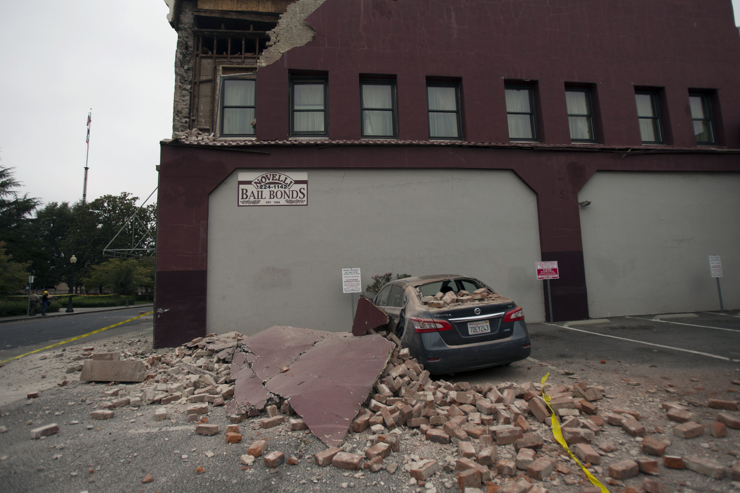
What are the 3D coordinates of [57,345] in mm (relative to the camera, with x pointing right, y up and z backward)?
(-8373, -2629, -11486)

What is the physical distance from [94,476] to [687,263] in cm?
1472

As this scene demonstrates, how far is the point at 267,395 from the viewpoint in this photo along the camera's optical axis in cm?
500

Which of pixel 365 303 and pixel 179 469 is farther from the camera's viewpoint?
pixel 365 303

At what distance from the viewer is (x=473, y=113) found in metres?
11.9

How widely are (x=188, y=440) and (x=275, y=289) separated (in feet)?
21.7

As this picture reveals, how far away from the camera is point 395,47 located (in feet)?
38.6

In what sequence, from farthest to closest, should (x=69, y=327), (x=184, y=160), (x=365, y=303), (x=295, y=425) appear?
(x=69, y=327), (x=184, y=160), (x=365, y=303), (x=295, y=425)

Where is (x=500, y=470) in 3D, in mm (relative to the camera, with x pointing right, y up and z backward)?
(1013, -1729, -3260)

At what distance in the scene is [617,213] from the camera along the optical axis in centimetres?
1209

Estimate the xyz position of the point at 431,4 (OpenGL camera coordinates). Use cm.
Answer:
(186, 725, -1199)

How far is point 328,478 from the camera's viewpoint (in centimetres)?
336

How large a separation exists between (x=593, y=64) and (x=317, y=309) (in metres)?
11.2

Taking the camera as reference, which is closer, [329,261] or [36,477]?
[36,477]

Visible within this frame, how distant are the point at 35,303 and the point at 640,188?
3378 cm

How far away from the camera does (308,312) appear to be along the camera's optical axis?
35.4 feet

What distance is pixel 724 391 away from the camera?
4667 mm

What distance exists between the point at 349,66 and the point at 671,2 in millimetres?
11160

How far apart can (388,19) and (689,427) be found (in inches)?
464

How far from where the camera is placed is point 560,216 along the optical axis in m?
11.7

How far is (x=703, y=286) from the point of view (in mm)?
12206

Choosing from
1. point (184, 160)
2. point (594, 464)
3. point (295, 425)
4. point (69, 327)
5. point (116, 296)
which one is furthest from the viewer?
point (116, 296)

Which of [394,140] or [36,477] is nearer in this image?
[36,477]
